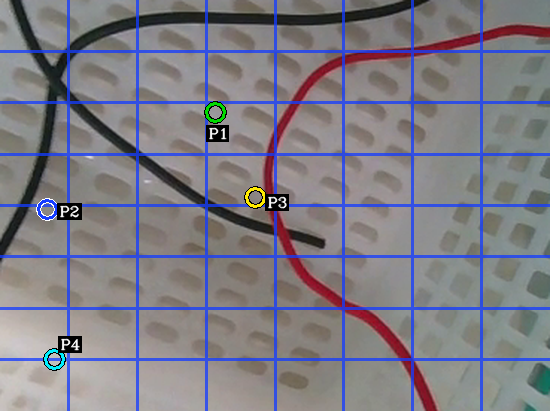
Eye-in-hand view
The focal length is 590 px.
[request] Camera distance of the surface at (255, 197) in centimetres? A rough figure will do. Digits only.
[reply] 19
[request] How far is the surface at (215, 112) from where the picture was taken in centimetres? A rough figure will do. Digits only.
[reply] 19
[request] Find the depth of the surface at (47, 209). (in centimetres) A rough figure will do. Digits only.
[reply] 19
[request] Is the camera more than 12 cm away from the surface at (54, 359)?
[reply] Yes.
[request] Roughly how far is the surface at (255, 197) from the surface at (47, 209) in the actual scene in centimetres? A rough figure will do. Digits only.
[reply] 6
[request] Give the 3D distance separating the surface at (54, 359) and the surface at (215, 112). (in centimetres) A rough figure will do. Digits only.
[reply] 9
